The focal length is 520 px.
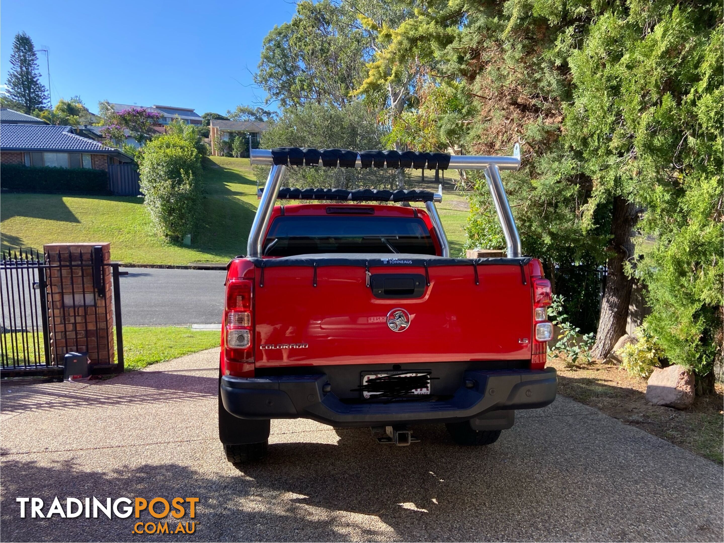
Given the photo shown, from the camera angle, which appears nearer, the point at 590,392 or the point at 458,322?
the point at 458,322

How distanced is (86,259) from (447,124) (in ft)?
18.4

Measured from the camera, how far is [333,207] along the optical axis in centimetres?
492

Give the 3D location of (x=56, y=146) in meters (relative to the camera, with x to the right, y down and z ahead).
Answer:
(-21.27, -8.70, 36.38)

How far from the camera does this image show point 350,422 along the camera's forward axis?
3016mm

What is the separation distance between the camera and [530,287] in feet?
10.9

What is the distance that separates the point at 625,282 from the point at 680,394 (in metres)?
2.05

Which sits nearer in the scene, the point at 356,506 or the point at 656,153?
the point at 356,506

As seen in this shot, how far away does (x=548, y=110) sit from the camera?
258 inches

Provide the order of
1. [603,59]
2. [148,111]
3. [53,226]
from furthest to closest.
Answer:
[148,111], [53,226], [603,59]

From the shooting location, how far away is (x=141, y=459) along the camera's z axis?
400cm

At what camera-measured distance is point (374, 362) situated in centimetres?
318

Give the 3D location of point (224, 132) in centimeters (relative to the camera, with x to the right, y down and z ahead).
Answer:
(-1932, -1950, 7350)

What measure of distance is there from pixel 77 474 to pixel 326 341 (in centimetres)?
222

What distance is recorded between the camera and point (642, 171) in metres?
4.82

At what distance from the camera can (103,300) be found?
625cm

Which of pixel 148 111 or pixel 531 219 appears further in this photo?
pixel 148 111

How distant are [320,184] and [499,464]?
62.9 feet

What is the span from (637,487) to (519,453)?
857 millimetres

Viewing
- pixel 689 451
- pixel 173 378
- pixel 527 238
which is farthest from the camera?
pixel 527 238

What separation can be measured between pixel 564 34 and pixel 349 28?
26307 mm

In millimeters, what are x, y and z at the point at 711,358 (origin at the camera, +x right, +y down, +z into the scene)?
(3191, 795, 4781)

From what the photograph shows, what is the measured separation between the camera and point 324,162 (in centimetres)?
363
